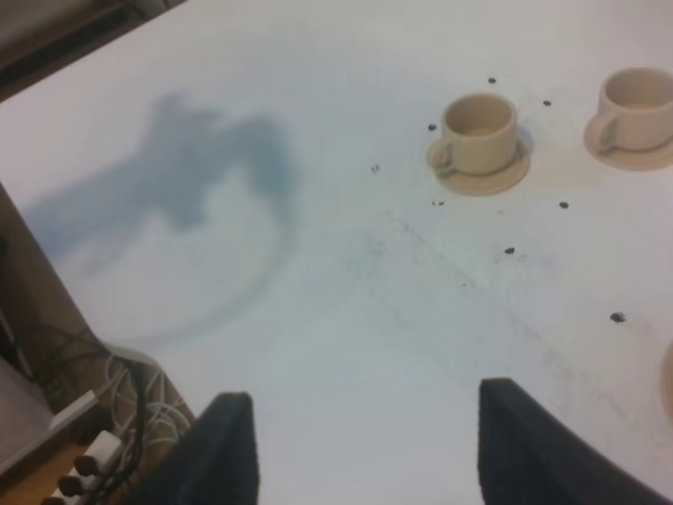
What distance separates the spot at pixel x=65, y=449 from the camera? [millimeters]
1230 millimeters

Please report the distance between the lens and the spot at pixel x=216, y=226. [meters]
0.527 meters

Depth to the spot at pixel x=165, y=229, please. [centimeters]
53.7 centimeters

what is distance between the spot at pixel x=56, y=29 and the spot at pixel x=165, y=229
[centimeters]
200.2 centimeters

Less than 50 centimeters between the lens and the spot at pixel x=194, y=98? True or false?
false

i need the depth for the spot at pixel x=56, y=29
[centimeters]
220.6 centimeters

